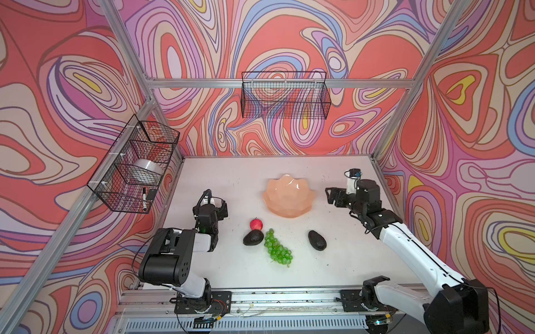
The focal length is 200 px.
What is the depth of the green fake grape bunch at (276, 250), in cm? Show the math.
Physical span ≈ 14.3 cm
Edges: (264, 238), (289, 263)
Span in pixels = √((289 − 264)² + (263 − 238)²) = 35 px
Distance = focal length × physical span / span in pixels = 200 × 14.3 / 35 = 81.7 cm
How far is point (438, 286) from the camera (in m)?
0.419
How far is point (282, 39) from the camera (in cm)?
82.4
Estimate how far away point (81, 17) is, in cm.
61.7
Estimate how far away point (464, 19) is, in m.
0.716
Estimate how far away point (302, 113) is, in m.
1.072
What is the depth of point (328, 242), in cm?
89.2
